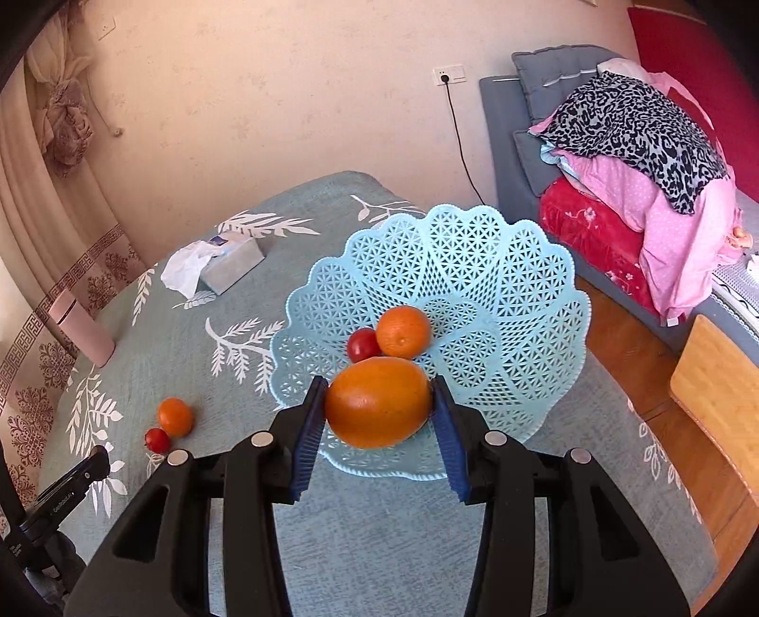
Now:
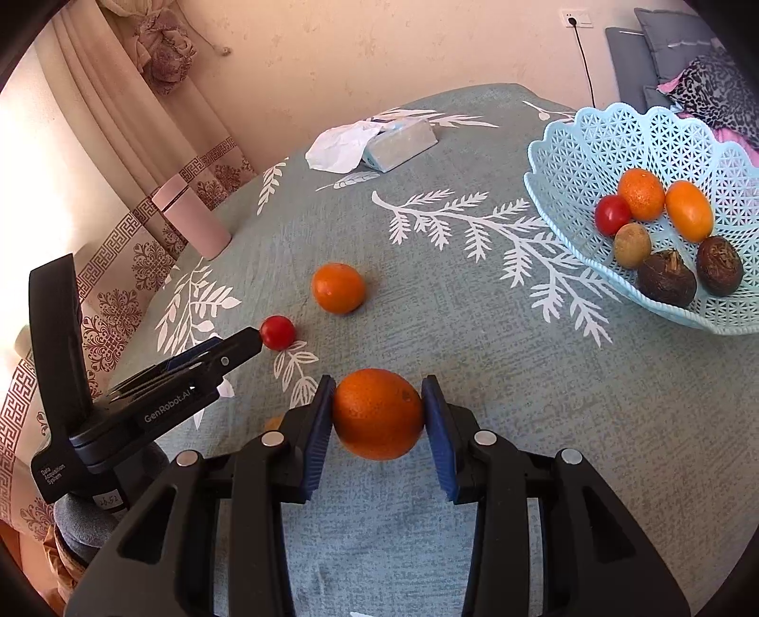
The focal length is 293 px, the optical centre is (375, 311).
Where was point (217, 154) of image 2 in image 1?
[107, 242]
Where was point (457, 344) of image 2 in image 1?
hidden
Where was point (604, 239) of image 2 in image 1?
hidden
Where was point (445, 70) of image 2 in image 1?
[312, 148]
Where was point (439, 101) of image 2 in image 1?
[281, 203]
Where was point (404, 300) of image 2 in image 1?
[215, 427]
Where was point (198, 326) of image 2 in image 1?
[96, 434]
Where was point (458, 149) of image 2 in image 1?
[276, 268]
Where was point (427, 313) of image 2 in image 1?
[227, 438]
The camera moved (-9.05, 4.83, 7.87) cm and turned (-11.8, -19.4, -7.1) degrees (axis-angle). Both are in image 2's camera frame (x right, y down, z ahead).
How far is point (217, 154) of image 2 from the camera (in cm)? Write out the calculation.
Same point in image 1: (107, 242)
Lens distortion: too large to triangulate
Depth by eye ≈ 89.5 cm
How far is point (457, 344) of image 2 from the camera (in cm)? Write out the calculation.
Same point in image 1: hidden, so can't triangulate
Depth by eye ≈ 16.1 cm
